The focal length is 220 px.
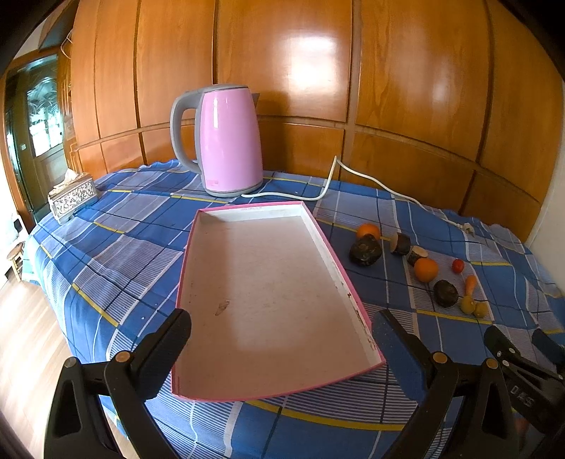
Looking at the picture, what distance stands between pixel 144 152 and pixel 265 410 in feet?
3.063

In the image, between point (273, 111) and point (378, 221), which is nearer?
point (378, 221)

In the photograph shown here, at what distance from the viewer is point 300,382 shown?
0.172 metres

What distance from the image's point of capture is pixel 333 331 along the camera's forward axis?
215mm

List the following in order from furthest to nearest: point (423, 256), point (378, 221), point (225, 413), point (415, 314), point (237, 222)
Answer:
1. point (378, 221)
2. point (237, 222)
3. point (423, 256)
4. point (415, 314)
5. point (225, 413)

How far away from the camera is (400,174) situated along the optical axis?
493 millimetres

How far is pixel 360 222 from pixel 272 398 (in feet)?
1.113

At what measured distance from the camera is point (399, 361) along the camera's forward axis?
2.77 inches

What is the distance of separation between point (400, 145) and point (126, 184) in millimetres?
839

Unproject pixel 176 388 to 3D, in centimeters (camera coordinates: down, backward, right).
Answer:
(11.9, -13.7, -8.7)

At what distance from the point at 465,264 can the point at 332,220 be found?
295 millimetres

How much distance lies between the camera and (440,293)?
242 mm

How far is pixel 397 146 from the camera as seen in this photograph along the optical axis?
454 millimetres

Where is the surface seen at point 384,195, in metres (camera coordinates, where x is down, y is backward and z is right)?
(-0.124, -0.478, 0.252)

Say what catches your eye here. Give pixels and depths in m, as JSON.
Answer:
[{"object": "empty pink tray", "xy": [328, 247], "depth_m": 0.285}]

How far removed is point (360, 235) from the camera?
338 mm

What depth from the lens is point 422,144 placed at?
42.4cm

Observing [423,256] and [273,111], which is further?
[273,111]
